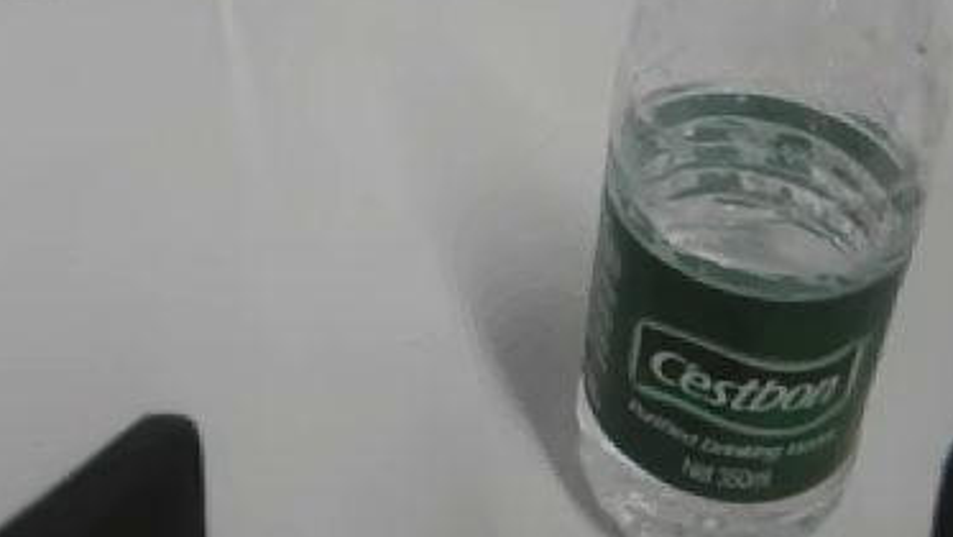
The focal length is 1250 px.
Prompt: up or down, gripper frame, gripper line to the bottle, how far
(Unit: cm)
Response: 1.0 cm up.

Prompt: Approach-axis distance from fingertips to the bottle, please. (Unit: cm)
Response: About 9.6 cm.

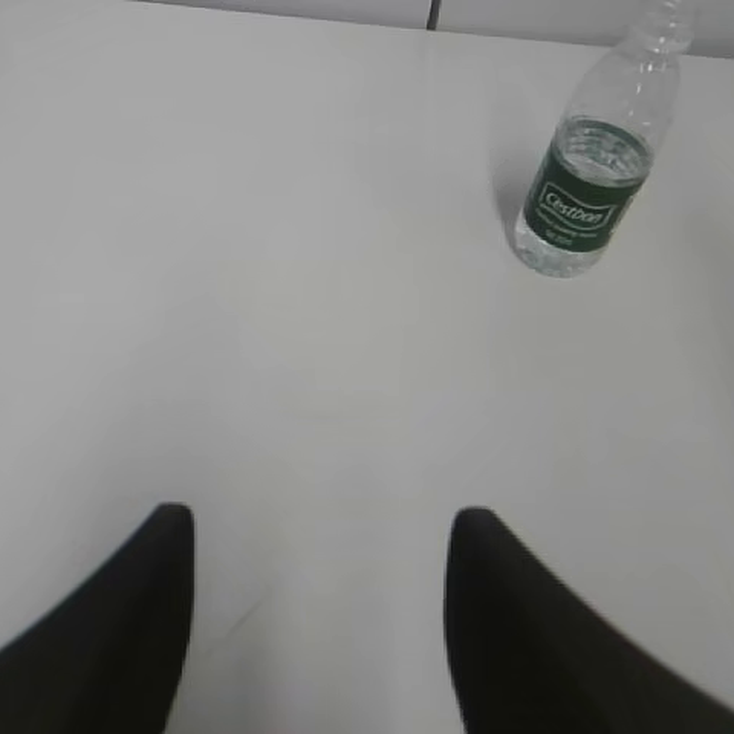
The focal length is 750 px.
Prompt: up or down, gripper frame, gripper line to the bottle, how far
(Unit: cm)
Response: 2.8 cm up.

Prompt: Approach-axis distance from fingertips to the bottle, please. (Unit: cm)
Response: About 33.1 cm.

